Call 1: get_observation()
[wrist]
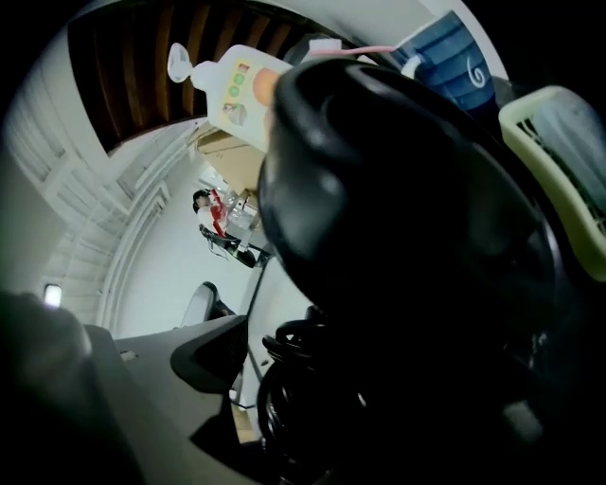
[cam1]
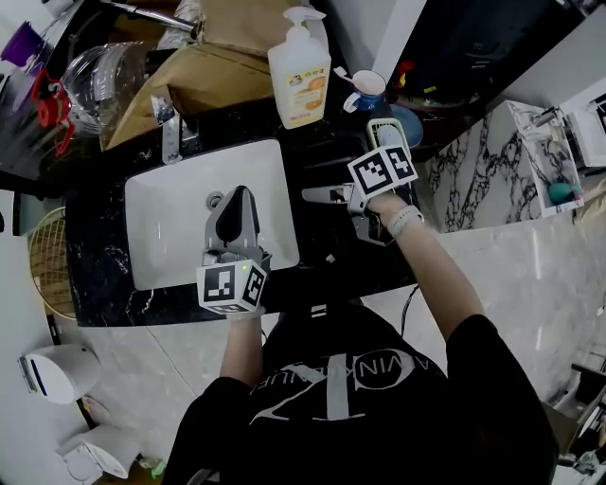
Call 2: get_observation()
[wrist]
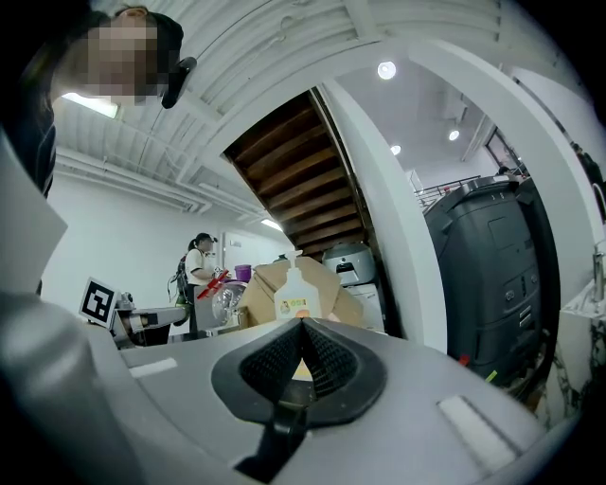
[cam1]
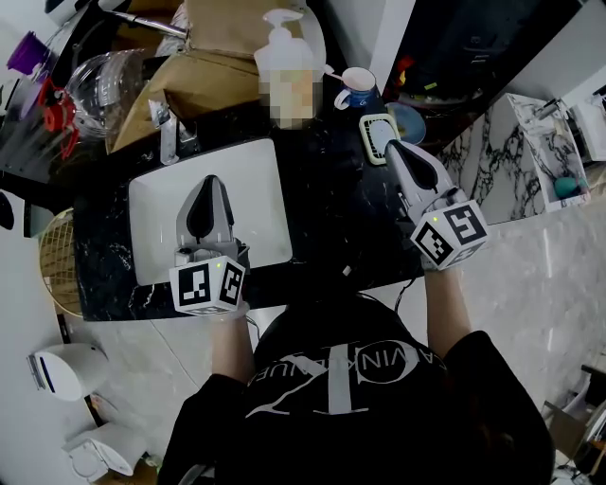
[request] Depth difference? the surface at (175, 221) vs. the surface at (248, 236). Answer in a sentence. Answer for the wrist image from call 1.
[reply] The difference in camera distance, the surface at (175, 221) minus the surface at (248, 236), is 1.645 meters.
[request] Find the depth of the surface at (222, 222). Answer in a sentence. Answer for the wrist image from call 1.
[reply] The image puts the surface at (222, 222) at a depth of 0.562 meters.
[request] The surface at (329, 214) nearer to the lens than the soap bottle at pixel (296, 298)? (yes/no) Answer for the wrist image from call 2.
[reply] no
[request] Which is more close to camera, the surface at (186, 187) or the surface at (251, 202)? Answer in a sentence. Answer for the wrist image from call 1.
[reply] Comparing the surface at (186, 187) with the surface at (251, 202), the nearer to the camera is the surface at (251, 202).
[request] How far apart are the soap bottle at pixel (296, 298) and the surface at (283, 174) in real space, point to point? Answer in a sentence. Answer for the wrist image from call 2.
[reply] Going straight from the soap bottle at pixel (296, 298) to the surface at (283, 174) covers 1.860 meters.
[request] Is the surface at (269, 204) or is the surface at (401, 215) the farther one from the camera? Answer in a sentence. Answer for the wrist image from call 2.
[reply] In terms of distance to the camera, between the surface at (269, 204) and the surface at (401, 215) the larger belongs to the surface at (269, 204).
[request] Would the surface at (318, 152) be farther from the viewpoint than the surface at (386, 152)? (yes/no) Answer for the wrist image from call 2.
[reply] yes
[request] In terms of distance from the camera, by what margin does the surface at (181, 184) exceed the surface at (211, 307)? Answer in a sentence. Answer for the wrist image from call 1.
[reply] The camera's distance to the surface at (181, 184) is greater than its distance to the surface at (211, 307) by 1.933 meters.
